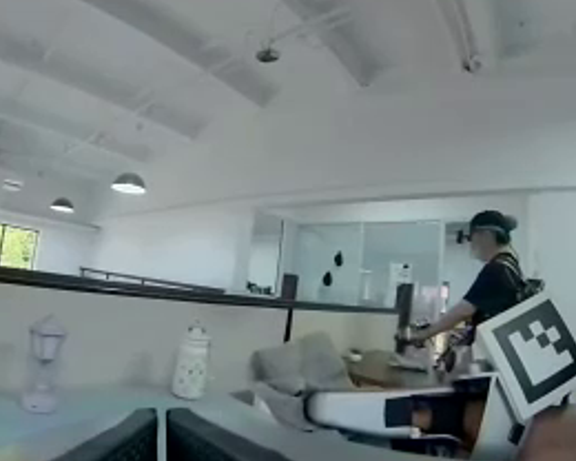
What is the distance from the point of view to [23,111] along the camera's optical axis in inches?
144.48

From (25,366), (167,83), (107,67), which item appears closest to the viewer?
(25,366)

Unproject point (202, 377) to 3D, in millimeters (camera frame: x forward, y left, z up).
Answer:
(772, 192, -367)

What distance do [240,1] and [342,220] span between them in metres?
3.379

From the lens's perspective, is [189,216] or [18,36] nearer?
[18,36]

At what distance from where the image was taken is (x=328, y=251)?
5.409 m

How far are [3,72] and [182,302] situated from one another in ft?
14.281

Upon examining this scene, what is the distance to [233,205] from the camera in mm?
4652

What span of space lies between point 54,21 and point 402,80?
151.04 inches

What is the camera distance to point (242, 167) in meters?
4.654

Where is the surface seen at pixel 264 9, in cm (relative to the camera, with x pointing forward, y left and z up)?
(299.0, 9.0, 210.3)

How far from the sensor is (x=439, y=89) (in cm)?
357.8

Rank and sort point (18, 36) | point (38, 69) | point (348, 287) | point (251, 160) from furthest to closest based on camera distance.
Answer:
point (348, 287) > point (251, 160) > point (38, 69) > point (18, 36)

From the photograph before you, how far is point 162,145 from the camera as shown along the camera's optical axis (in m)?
5.417

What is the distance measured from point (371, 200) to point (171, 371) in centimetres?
334.2

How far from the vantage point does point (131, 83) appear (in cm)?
394.8

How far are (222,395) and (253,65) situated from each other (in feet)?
12.902

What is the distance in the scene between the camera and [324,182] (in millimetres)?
4049

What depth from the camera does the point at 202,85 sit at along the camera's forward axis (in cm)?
412.8

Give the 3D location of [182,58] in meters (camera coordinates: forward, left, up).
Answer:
(3.434, 1.057, 1.956)

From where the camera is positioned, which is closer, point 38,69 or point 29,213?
point 38,69

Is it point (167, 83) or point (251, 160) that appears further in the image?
point (251, 160)

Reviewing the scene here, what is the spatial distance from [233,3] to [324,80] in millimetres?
1550
